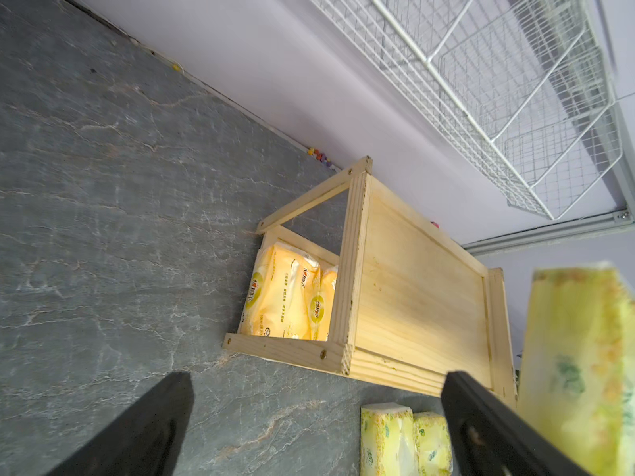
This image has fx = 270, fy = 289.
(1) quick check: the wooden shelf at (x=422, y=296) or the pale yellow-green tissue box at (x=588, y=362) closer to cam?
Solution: The pale yellow-green tissue box.
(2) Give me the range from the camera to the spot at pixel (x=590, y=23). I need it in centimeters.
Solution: 28.6 centimeters.
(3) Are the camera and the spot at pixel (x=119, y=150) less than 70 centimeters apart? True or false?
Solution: True.
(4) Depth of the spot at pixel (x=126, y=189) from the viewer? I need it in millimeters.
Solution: 323 millimeters.
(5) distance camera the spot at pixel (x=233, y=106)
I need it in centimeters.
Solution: 46.0 centimeters.
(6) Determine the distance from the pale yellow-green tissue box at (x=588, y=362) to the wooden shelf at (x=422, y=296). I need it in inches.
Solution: 6.0 inches.
